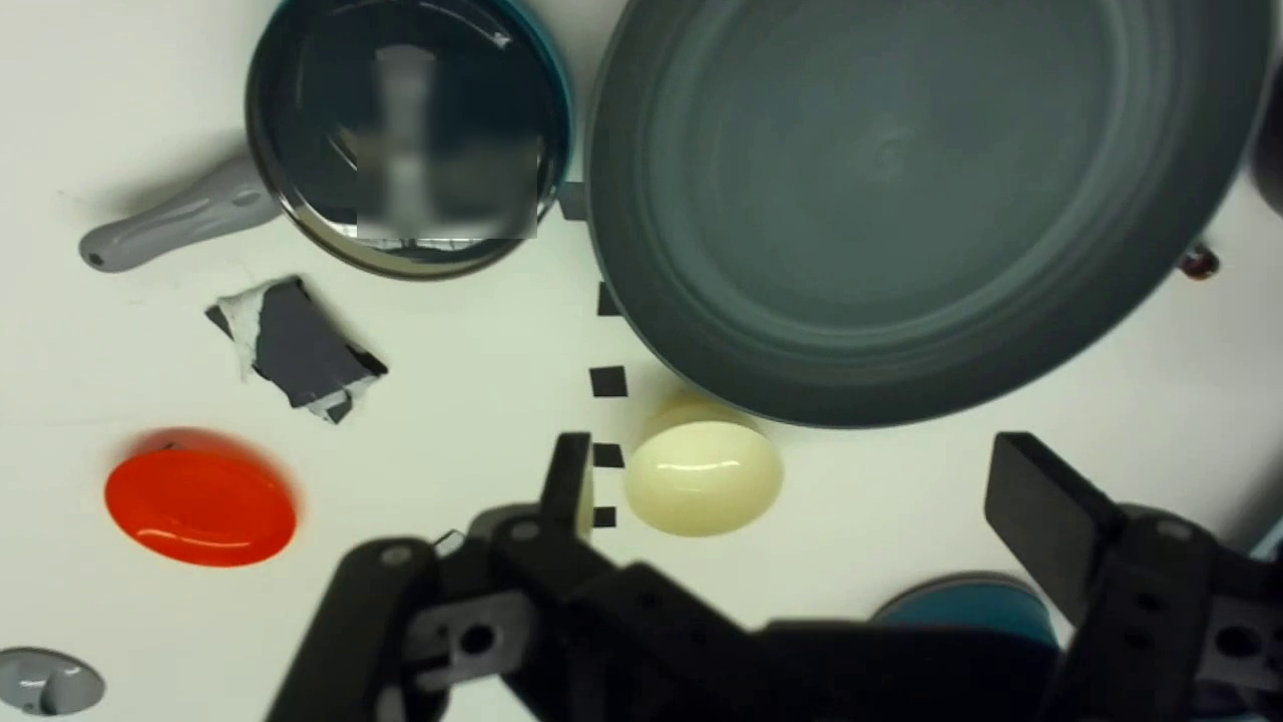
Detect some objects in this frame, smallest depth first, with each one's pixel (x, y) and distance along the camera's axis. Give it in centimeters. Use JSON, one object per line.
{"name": "pan with gray handle", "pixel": [405, 139], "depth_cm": 27.5}
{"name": "dark gray plate", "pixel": [844, 213], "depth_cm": 32.5}
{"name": "crumpled black tape", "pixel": [299, 350], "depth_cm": 35.4}

